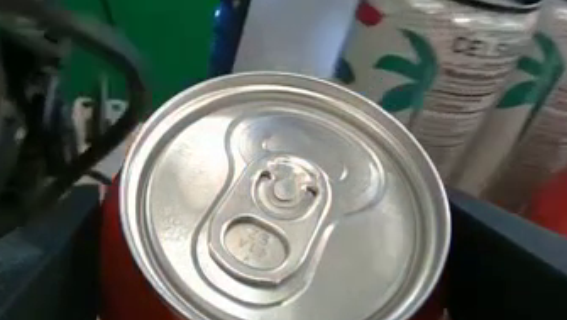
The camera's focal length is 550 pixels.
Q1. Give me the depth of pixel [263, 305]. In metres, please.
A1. 0.081 m.

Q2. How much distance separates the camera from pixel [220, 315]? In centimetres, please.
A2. Depth: 7.8 cm.

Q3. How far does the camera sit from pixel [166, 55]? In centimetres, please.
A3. 137.2 cm, roughly.

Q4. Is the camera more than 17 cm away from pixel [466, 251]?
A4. no

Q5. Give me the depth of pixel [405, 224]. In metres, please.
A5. It's roughly 0.092 m from the lens.

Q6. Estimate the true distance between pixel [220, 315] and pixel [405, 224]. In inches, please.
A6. Looks like 1.3 in.

